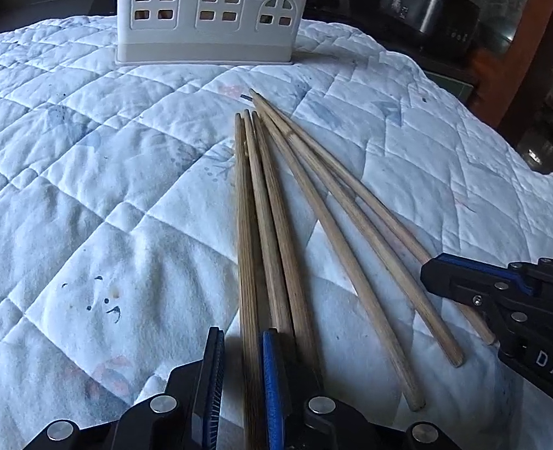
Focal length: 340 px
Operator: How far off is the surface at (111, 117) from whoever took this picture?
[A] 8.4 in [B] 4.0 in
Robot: [A] 8.4 in
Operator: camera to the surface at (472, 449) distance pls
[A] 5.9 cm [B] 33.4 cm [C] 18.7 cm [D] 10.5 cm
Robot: [D] 10.5 cm
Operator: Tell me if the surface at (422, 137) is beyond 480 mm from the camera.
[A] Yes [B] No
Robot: [B] No
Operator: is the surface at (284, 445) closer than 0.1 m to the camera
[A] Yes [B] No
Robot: [A] Yes
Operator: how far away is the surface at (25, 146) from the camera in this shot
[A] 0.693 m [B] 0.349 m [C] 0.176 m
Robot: [C] 0.176 m
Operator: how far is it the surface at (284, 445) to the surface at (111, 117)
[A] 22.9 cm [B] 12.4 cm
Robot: [A] 22.9 cm
